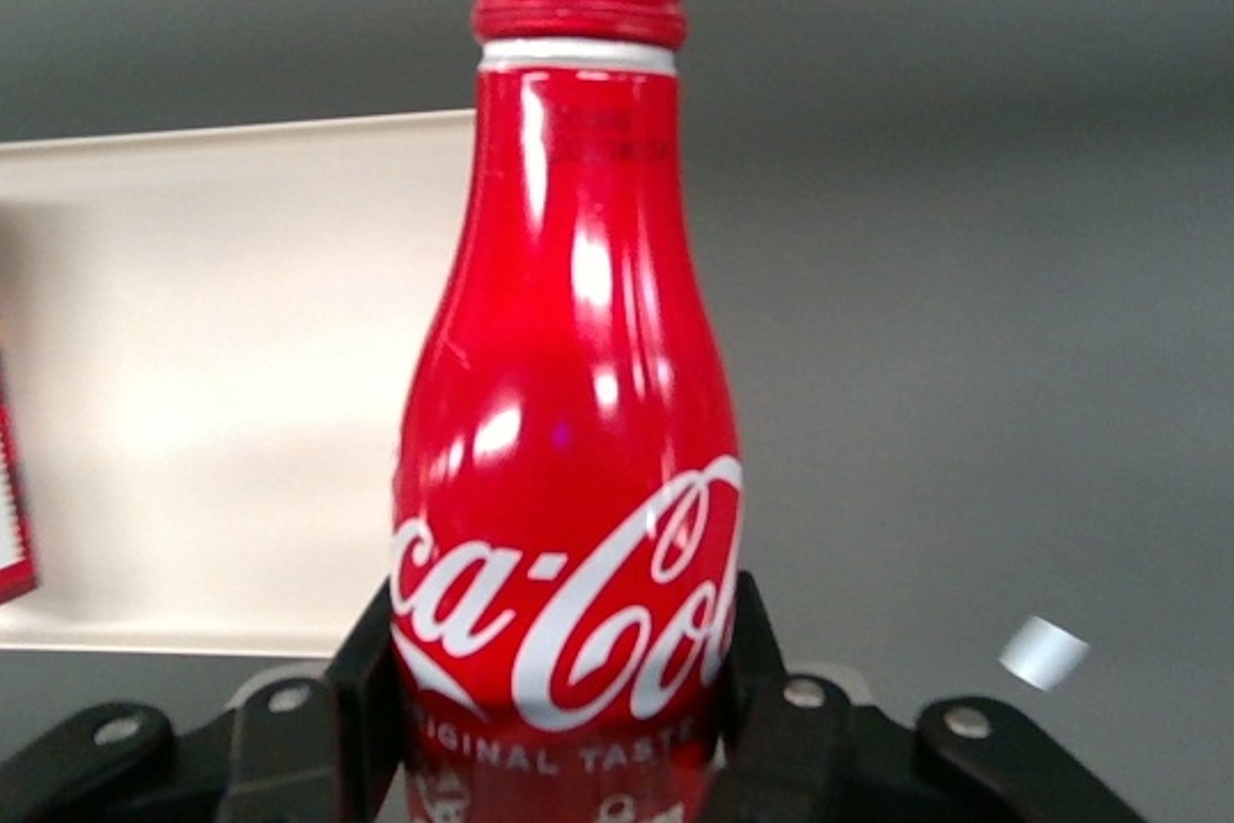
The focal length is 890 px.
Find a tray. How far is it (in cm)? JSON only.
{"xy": [214, 381], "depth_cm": 44.7}
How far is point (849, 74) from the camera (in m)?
0.400
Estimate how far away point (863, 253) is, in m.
0.403
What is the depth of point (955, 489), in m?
0.401
